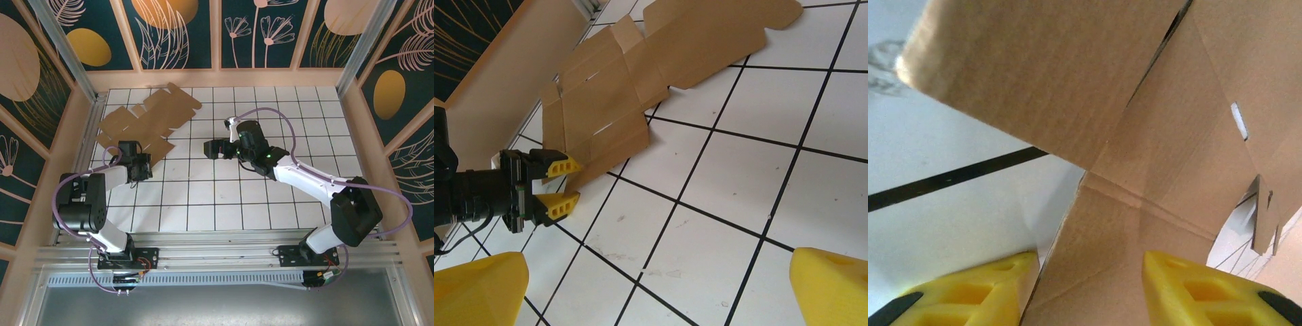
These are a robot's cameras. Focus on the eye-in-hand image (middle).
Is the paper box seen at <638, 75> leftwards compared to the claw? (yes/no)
Yes

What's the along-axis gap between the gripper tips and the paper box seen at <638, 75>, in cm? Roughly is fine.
40

